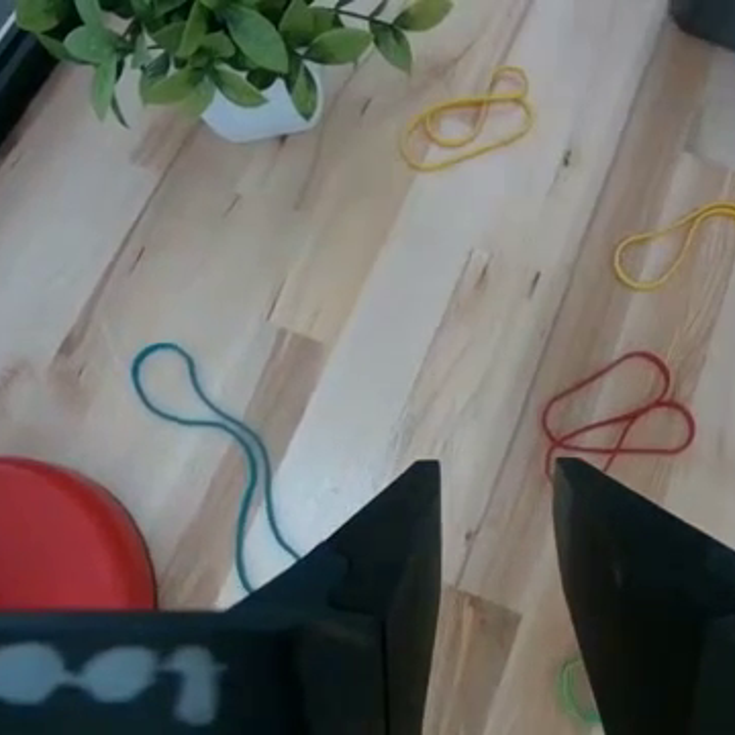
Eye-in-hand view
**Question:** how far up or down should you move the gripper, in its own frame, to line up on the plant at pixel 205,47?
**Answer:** up 8.8 cm

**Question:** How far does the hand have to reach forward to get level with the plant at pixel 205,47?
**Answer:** 18.9 cm

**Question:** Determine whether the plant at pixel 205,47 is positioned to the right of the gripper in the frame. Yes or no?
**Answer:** no

